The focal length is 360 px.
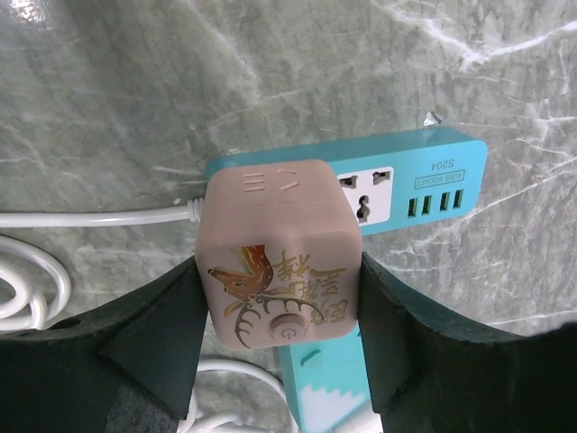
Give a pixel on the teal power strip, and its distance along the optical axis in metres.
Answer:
(424,171), 0.197 metres

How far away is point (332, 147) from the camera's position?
198mm

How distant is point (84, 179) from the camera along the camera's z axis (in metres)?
0.179

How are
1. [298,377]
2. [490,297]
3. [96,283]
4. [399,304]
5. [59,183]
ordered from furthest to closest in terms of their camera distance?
[490,297], [298,377], [96,283], [59,183], [399,304]

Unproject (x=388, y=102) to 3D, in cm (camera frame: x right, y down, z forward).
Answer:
(5.4, -6.5, 20.5)

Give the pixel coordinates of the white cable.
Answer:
(90, 216)

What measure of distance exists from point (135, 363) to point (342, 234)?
0.224ft

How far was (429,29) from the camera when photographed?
0.192m

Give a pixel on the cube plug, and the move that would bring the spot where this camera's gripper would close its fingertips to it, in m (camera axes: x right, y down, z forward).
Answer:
(279,262), offset (0.000, -0.003, -0.032)

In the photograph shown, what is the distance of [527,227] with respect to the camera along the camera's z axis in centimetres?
29.0

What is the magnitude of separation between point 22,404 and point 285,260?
7.6 cm

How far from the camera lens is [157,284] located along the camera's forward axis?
10.6 cm

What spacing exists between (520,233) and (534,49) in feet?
0.474

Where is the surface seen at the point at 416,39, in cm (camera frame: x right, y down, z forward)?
(6.7, -9.6, 19.3)

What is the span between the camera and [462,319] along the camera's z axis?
8.0cm

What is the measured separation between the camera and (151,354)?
0.289ft

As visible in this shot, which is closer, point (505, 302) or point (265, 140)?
point (265, 140)

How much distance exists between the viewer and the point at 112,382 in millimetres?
70

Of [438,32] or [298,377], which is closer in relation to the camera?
[438,32]

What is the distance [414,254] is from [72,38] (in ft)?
0.800
